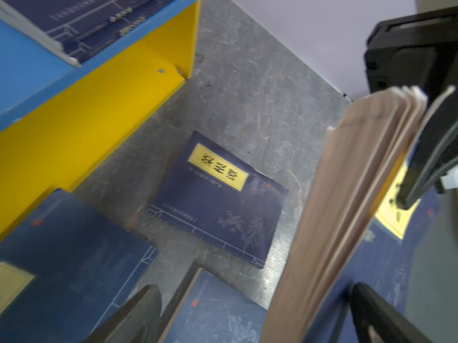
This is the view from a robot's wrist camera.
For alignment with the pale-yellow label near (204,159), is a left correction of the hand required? yes
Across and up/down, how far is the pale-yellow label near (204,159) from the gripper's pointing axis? 7.3 cm to the left; 3.1 cm down
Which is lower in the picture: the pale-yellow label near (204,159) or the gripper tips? the gripper tips
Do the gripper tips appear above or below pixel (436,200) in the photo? below
